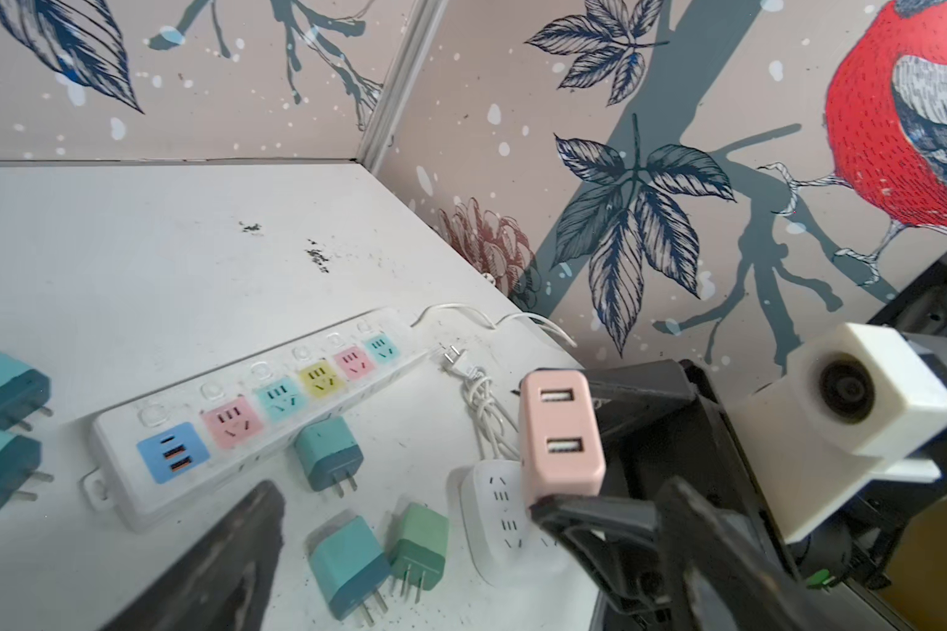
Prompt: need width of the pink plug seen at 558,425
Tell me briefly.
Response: Measured across, the pink plug seen at 558,425 comes to 27 millimetres.

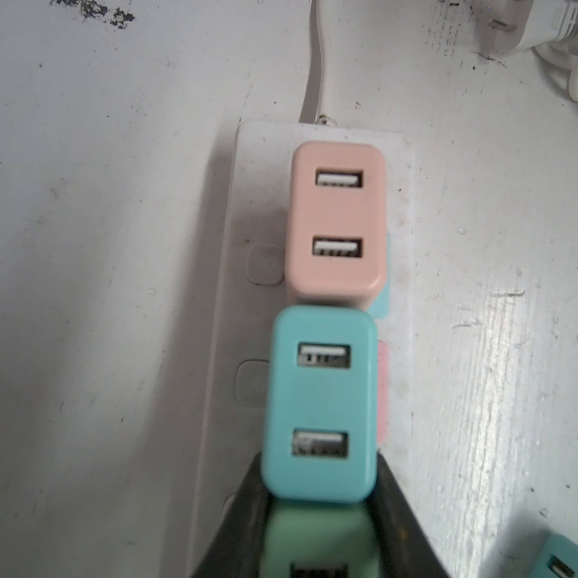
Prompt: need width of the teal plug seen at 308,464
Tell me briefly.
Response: Measured across, the teal plug seen at 308,464 comes to 26 millimetres.

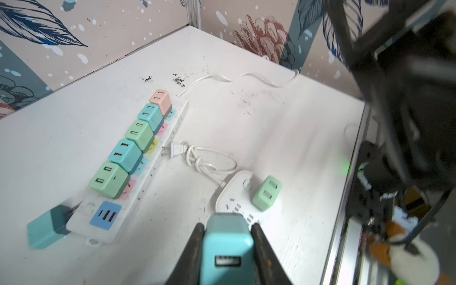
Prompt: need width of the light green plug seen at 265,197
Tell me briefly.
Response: Measured across, the light green plug seen at 265,197 comes to 27 millimetres.

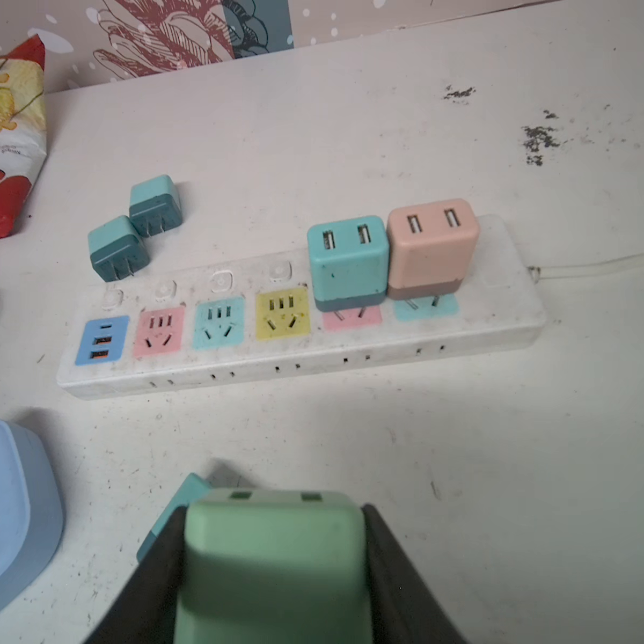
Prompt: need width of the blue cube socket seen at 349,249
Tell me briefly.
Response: Measured across, the blue cube socket seen at 349,249 comes to 39 millimetres.

